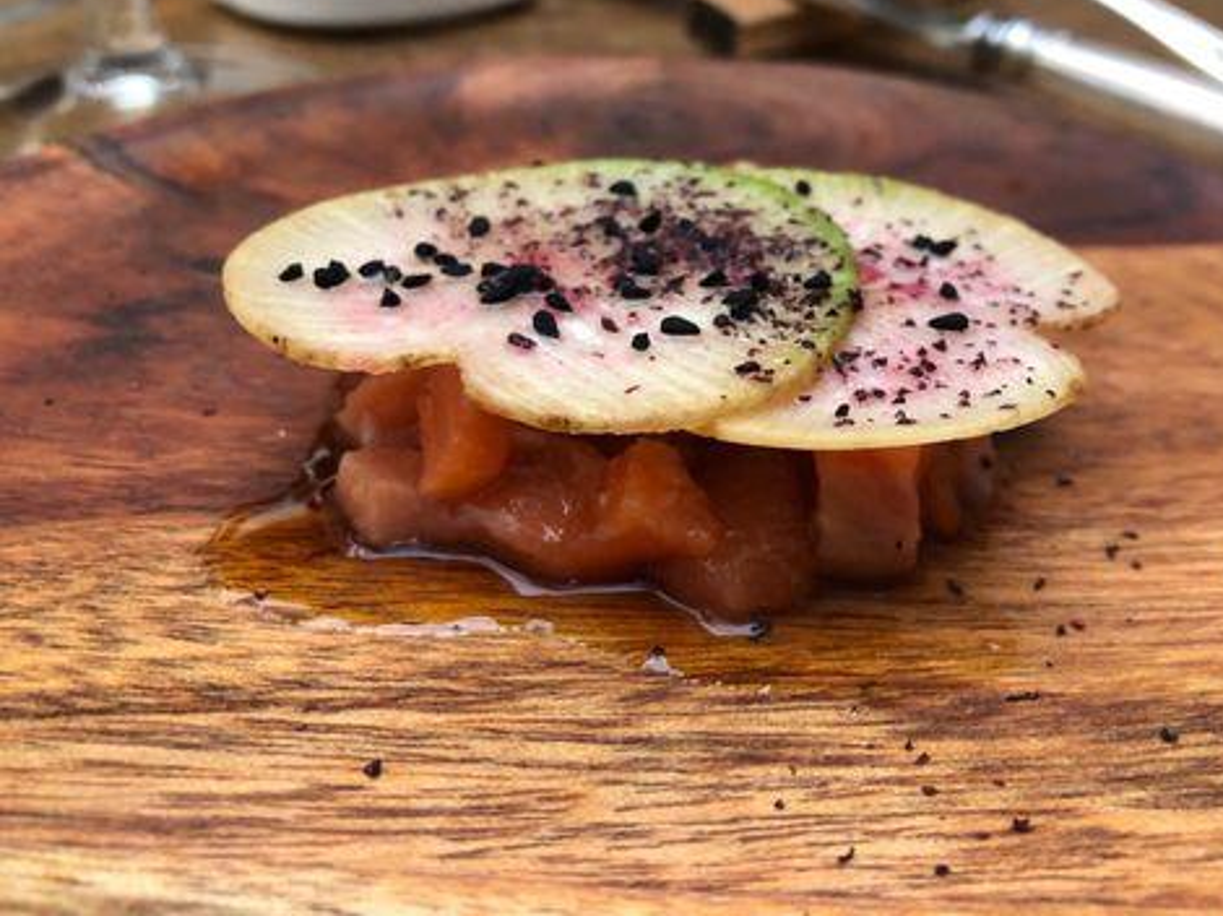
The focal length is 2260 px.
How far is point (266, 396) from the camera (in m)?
0.246
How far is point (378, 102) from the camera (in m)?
0.293
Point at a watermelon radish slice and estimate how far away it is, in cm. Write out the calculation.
Location: (560, 290)
Opposite edges: (222, 279), (852, 300)
Span in pixels = sqrt((852 - 222)^2 + (300 - 279)^2) = 630 px
True span ≈ 6.5 cm
Depth = focal length * true span / span in pixels = 2260 * 6.5 / 630 = 23.3 cm
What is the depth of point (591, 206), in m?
0.248
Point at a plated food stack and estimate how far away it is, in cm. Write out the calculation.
Location: (670, 365)
Opposite edges: (232, 310), (1075, 381)
Span in pixels = sqrt((1075 - 232)^2 + (381 - 310)^2) = 846 px
True span ≈ 8.6 cm
Depth = focal length * true span / span in pixels = 2260 * 8.6 / 846 = 23.0 cm
